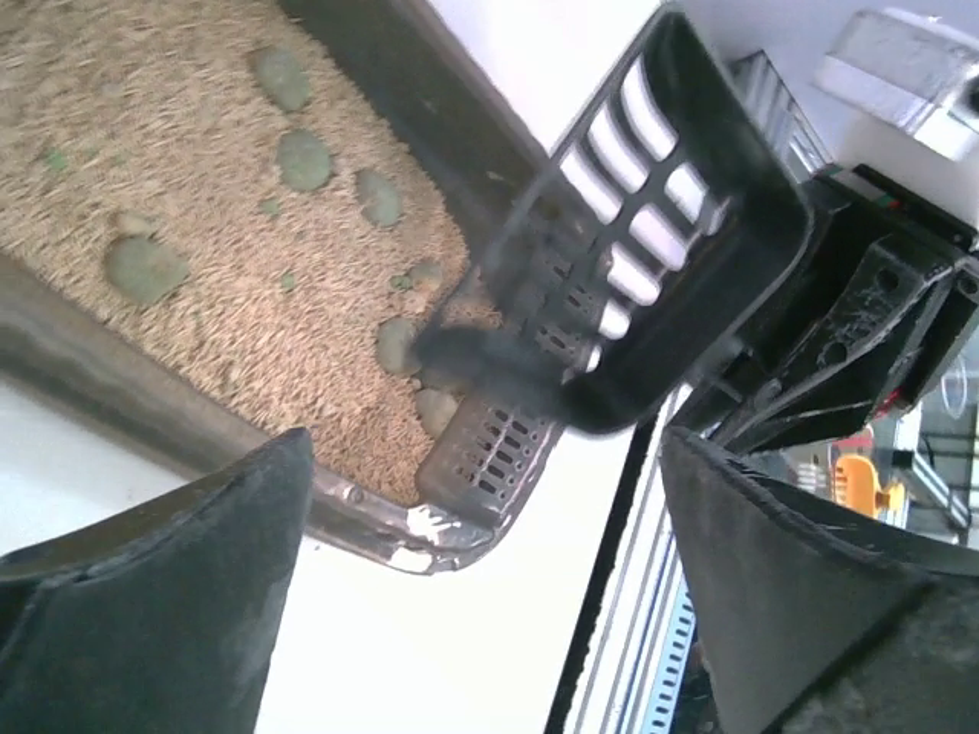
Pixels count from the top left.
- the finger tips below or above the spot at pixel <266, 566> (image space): Above
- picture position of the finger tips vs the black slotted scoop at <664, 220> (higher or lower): Lower
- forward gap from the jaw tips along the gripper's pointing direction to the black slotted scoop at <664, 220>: 7 cm
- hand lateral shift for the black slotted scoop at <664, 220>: Right 6 cm
